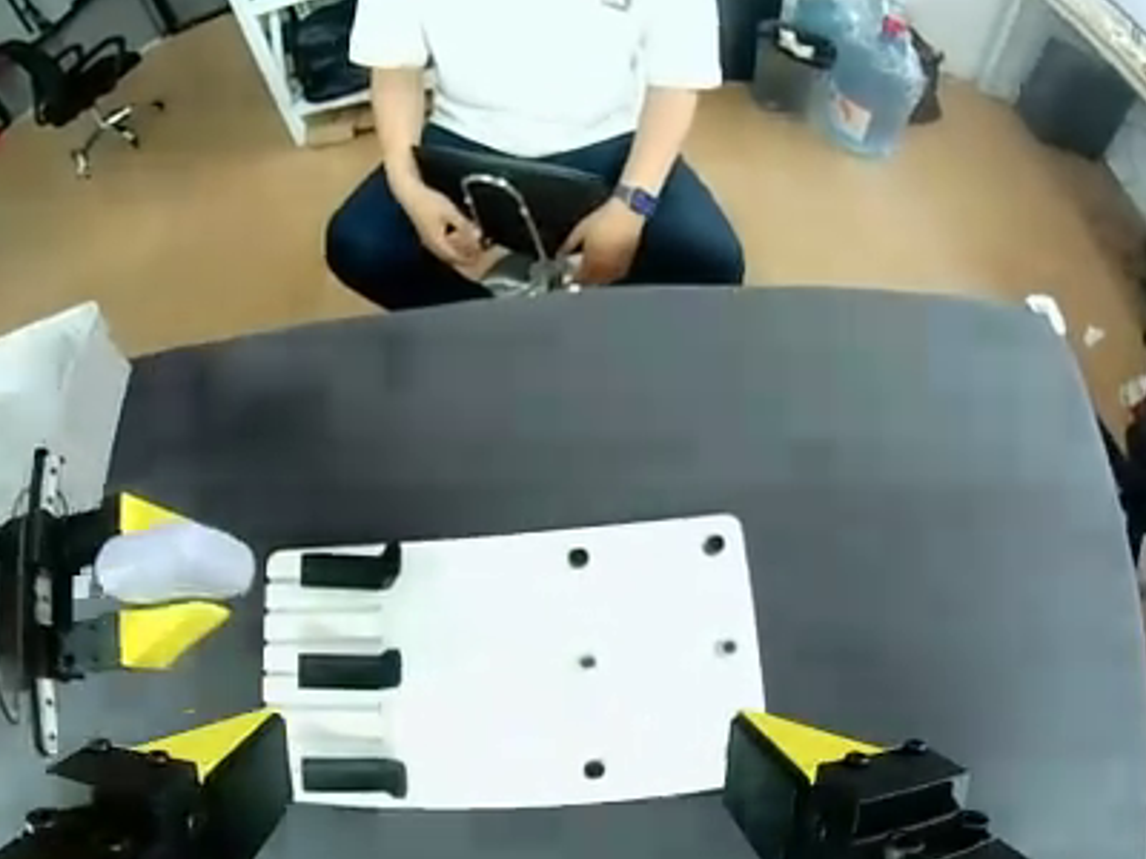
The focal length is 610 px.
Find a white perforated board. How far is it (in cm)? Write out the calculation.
Pixel: (545, 665)
Edges: (501, 535), (523, 807)
Apparent span = √((523 - 501)² + (807 - 535)²) = 273 px
True span ≈ 16.0 cm
Depth = focal length × true span / apparent span = 610 × 16.0 / 273 = 35.8 cm
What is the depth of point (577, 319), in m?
0.420
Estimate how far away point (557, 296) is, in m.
0.429
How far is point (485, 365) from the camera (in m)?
0.413
